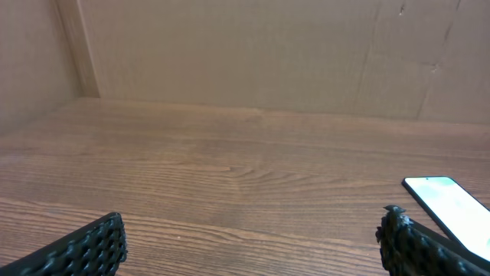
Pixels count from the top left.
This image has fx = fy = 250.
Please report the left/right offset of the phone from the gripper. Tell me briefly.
275 mm right to line up with the phone.

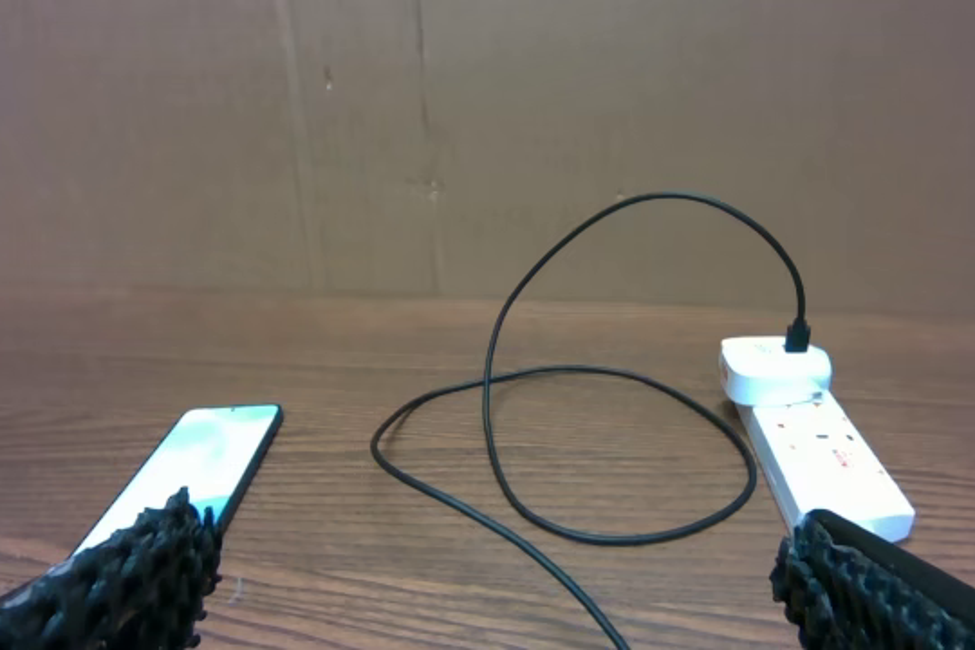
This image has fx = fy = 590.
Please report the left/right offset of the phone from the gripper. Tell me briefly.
209 mm left to line up with the phone.

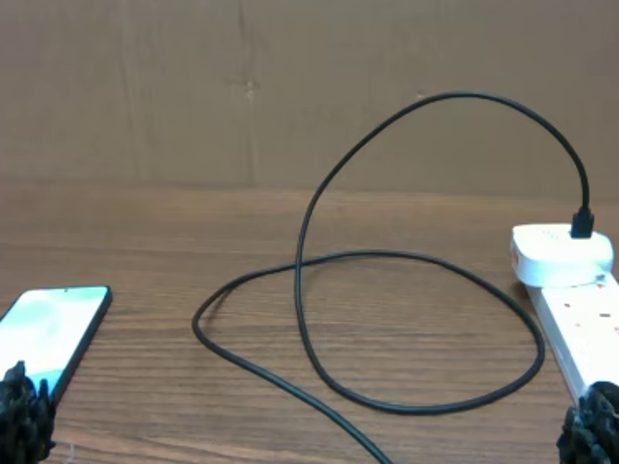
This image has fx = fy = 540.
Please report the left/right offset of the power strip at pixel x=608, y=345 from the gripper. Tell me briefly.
181 mm right to line up with the power strip at pixel x=608, y=345.

